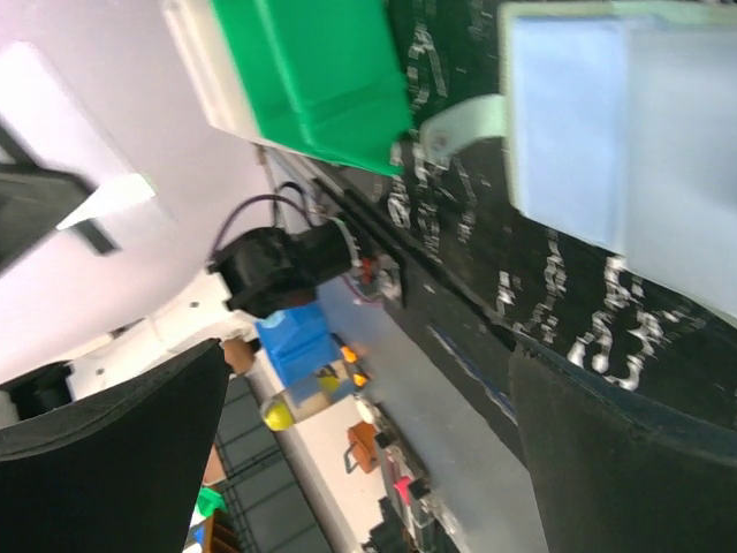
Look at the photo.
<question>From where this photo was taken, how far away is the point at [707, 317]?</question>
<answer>20.3 cm</answer>
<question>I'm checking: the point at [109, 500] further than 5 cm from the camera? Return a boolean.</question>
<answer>true</answer>
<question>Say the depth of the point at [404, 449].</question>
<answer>80.7 cm</answer>
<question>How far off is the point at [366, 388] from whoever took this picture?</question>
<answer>88.2 cm</answer>
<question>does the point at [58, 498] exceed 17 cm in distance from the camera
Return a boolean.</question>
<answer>false</answer>
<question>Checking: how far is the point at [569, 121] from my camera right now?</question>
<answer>21.1 cm</answer>
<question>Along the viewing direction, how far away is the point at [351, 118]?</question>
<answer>31.4 cm</answer>
